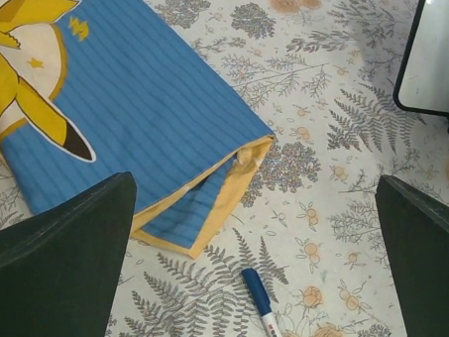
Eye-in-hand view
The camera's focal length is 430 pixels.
Input: Along the approach axis only, how far from the fingertips to the blue cap in cm? Number only.
Output: 6.3
Input: side-to-side offset of the blue cap from fingertips
Report lengths in cm. Number only. Positive means right.
Output: -1.2
